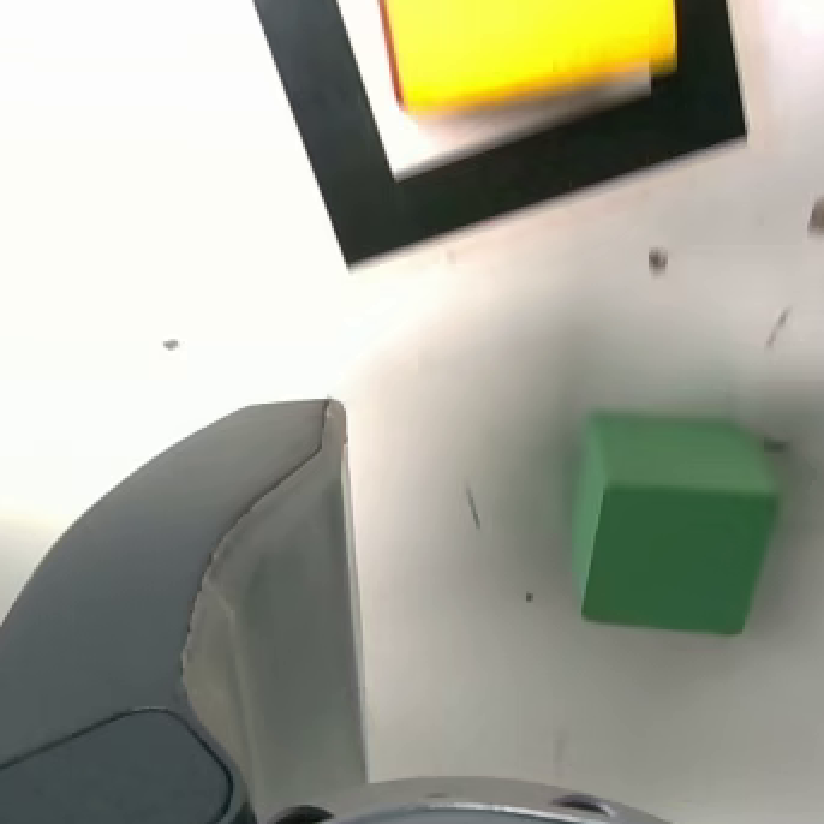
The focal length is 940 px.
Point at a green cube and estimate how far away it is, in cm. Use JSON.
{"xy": [673, 517], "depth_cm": 21.4}
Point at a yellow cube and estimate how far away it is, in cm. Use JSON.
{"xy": [524, 8], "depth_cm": 16.9}
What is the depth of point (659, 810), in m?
0.31
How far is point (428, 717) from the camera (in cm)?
30.5
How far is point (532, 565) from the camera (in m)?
0.27
